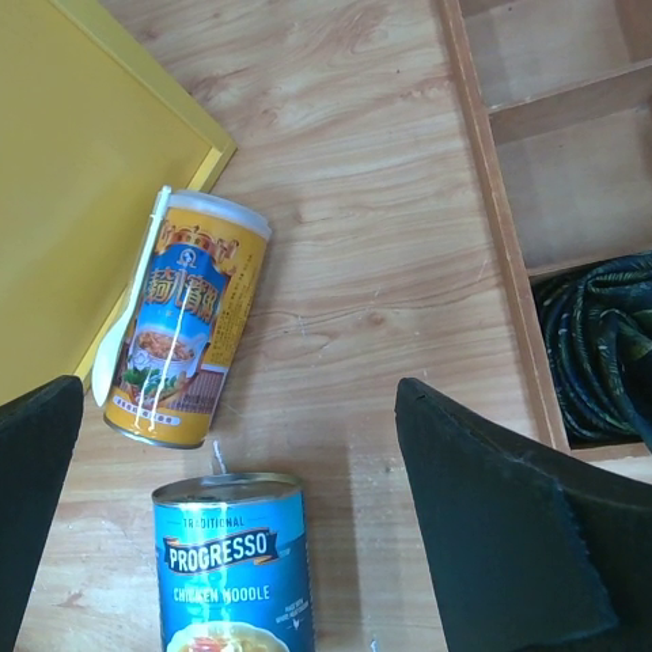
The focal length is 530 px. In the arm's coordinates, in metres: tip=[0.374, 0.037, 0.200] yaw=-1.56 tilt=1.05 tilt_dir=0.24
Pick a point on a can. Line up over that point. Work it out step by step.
Can: at (231, 550)
Where the gripper would land: (360, 394)
Gap right in the picture: about -0.049 m
Gap up in the picture: about -0.076 m
Picture right, in the arm's axes = (cos(yaw), sin(yaw)) = (cos(-1.56), sin(-1.56)) = (0.011, -1.000)
Picture up, in the arm's axes = (-sin(yaw), cos(yaw)) = (1.000, 0.011)
Move = gap right * picture right + gap up * picture up = -0.049 * (0.011, -1.000) + (-0.076) * (1.000, 0.011) = (-0.077, 0.048) m
New position = tip + move = (0.374, 0.037) + (-0.077, 0.048) = (0.297, 0.085) m
Distance to move = sqrt((-0.077)^2 + 0.048^2) = 0.091 m
Lined up already (within 0.02 m)? 0.091 >= 0.02, so no
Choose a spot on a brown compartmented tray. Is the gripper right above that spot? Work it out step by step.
Brown compartmented tray: at (579, 88)
Where the gripper would land: (360, 394)
Gap right in the picture: about 0.118 m
Gap up in the picture: about 0.144 m
Picture right, in the arm's axes = (cos(yaw), sin(yaw)) = (cos(-1.56), sin(-1.56)) = (0.011, -1.000)
Picture up, in the arm's axes = (-sin(yaw), cos(yaw)) = (1.000, 0.011)
Move = gap right * picture right + gap up * picture up = 0.118 * (0.011, -1.000) + 0.144 * (1.000, 0.011) = (0.145, -0.116) m
New position = tip + move = (0.374, 0.037) + (0.145, -0.116) = (0.519, -0.079) m
Distance to move = sqrt(0.145^2 + (-0.116)^2) = 0.186 m
Lined up (within 0.02 m)? 0.186 >= 0.02, so no
